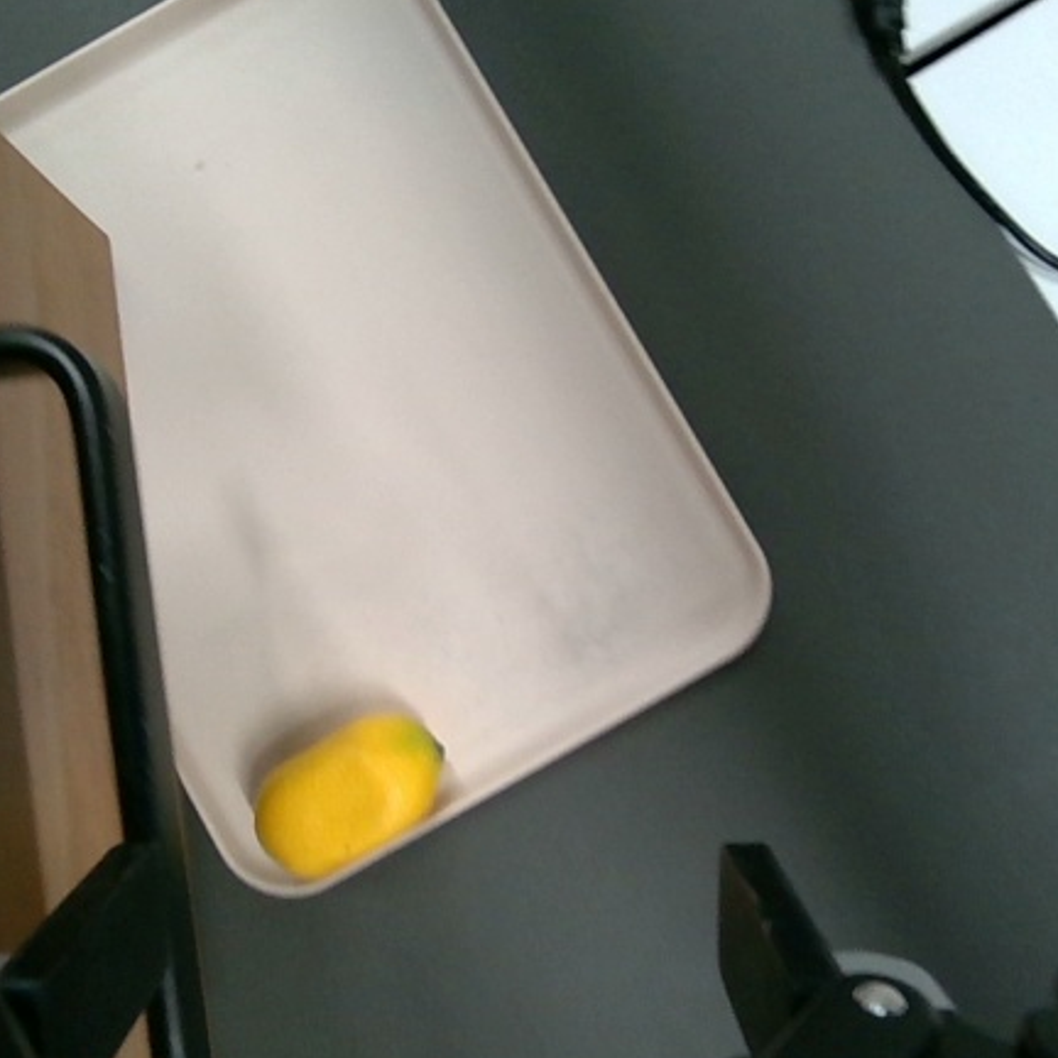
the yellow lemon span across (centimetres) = 4.9
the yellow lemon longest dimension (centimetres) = 8.1
